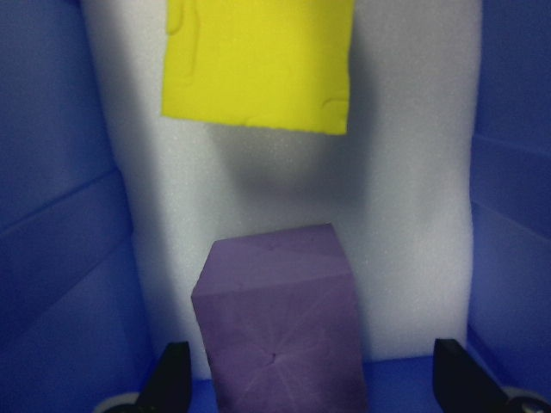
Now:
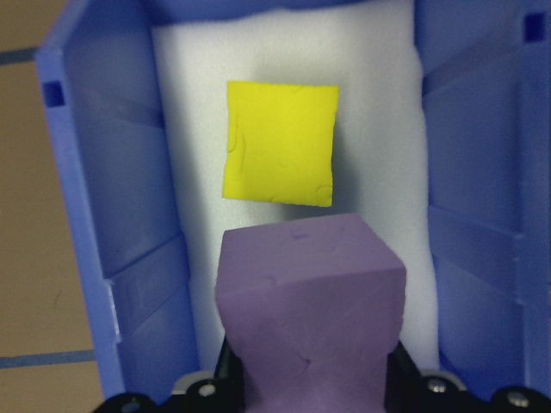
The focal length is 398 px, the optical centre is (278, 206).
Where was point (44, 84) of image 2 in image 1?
out of view
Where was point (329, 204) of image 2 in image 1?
[342, 130]
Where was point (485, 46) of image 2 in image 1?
out of view
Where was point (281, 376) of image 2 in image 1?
out of view
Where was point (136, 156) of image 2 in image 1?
[15, 43]
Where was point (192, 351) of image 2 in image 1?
[142, 329]
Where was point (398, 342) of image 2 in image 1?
on the gripper
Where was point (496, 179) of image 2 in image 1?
out of view
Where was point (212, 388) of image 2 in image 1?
on the gripper
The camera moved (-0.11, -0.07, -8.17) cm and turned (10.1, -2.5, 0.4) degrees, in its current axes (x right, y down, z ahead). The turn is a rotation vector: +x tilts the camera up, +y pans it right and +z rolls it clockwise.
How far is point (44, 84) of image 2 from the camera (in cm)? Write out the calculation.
Same point in image 1: out of view, so can't triangulate
Estimated depth ~ 16.2 cm
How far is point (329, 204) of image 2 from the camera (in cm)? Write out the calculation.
Same point in image 1: (342, 130)
Lens distortion: small
Corrected for the turn = (342, 130) rotated by (-10.1, 2.5, -0.4) degrees = (358, 200)
Disparity in x = 358 - 329 = 29 px
Pixels from centre = 358 - 278 = 80 px
Depth = (focal length * move right - pixels from centre * move ahead) / disparity = (398 * (-0.11) - 80 * (-8.17)) / 29 = (-43.78 - (-653.6)) / 29 = 609.82 / 29 = 21.0 cm
